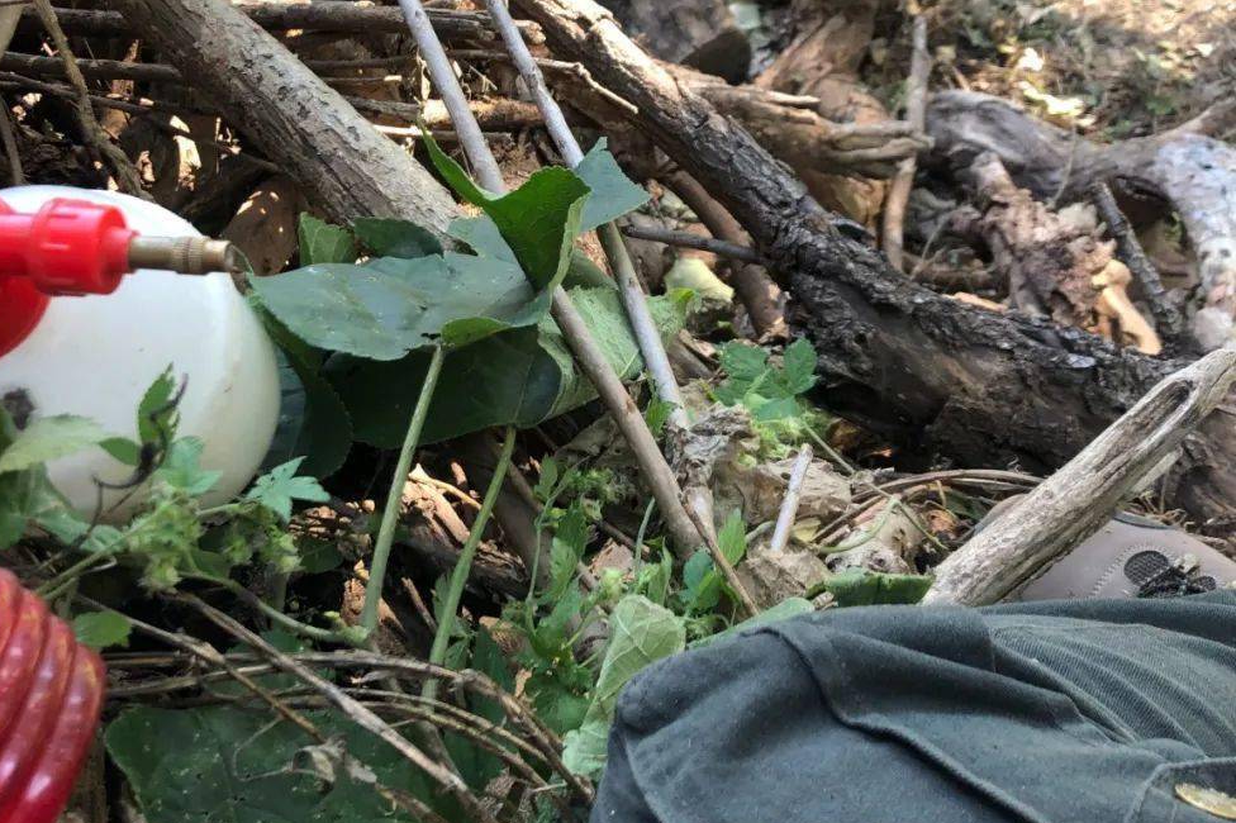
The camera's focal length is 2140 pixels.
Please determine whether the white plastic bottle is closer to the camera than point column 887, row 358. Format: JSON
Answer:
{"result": true}
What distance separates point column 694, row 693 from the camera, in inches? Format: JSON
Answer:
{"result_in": 28.1}
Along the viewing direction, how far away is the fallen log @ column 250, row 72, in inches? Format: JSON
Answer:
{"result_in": 40.1}
